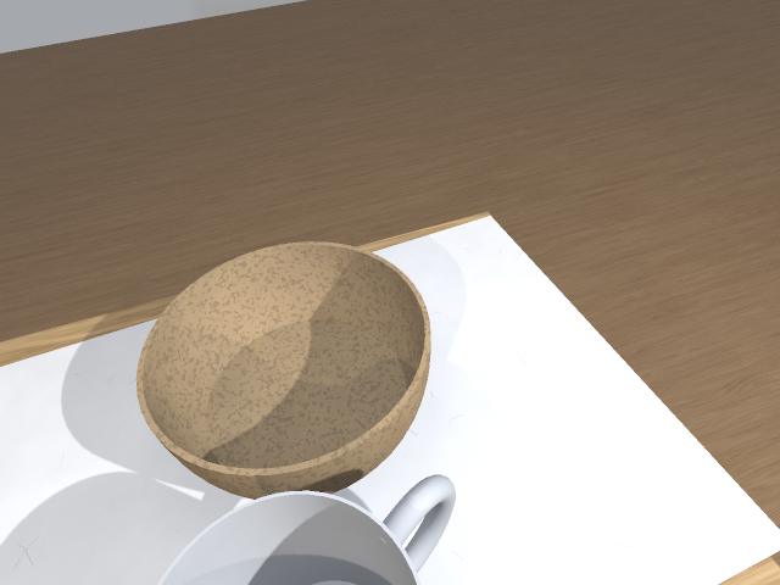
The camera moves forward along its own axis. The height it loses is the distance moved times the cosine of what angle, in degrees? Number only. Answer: 44
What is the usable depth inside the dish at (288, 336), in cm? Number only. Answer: 5.6
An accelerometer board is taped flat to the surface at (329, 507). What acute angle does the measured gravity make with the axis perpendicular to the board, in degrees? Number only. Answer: 90
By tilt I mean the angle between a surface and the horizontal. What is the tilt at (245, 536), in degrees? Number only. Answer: 89
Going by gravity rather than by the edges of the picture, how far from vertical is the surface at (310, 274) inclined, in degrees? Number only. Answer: 8
